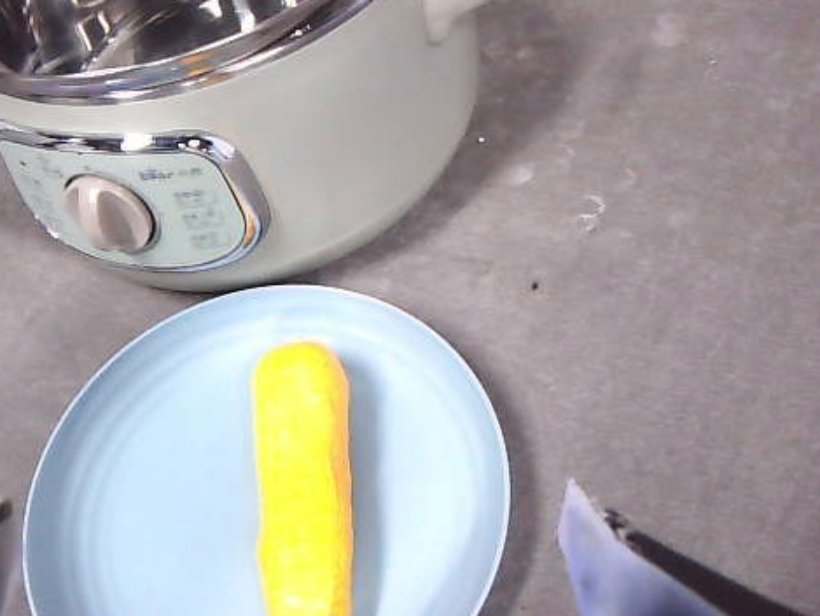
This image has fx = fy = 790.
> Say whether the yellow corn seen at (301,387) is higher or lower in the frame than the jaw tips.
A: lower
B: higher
B
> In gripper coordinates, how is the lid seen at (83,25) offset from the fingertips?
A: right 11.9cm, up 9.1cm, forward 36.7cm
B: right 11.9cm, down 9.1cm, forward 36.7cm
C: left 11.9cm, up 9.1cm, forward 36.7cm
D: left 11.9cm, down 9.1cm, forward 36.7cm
C
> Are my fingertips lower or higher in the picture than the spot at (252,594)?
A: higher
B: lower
A
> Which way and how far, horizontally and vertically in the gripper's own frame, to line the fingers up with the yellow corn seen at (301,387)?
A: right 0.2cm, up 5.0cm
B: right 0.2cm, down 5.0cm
B
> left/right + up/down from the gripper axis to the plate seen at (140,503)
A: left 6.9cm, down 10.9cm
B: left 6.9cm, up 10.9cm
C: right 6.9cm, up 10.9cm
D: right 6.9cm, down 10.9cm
A
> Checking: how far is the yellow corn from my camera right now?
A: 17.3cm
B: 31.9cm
B
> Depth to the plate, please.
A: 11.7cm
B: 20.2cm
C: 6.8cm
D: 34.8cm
D
